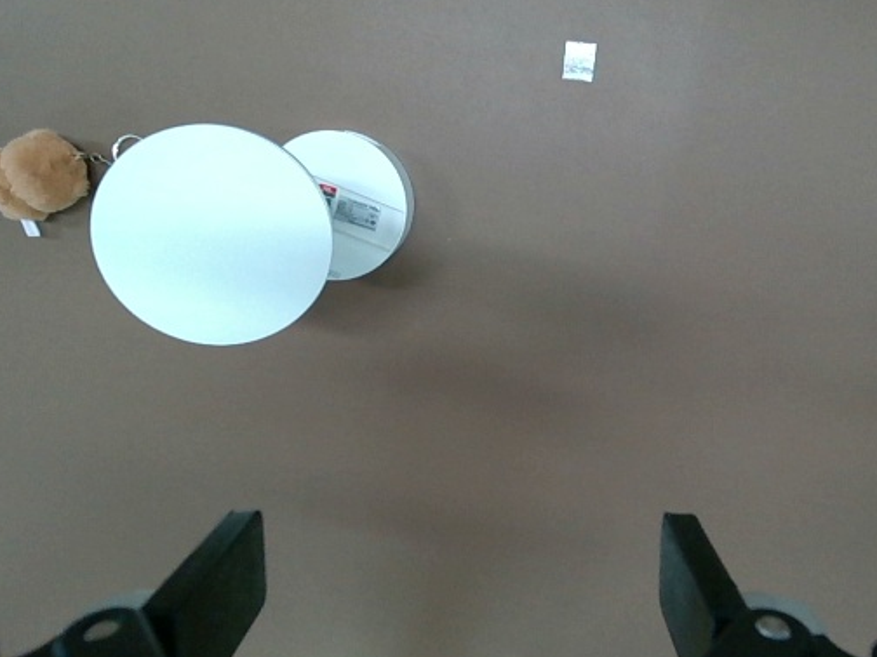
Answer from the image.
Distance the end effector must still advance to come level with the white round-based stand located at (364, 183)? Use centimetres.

Close to 36.8 cm.

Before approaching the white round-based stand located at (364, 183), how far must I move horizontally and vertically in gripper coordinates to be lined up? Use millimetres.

It's 100 mm to the left and 100 mm up in the gripper's frame.

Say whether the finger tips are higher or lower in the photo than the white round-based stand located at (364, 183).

In the photo, the finger tips appear lower than the white round-based stand located at (364, 183).

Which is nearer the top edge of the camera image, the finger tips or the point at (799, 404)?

The point at (799, 404) is closer to the top edge than the finger tips.

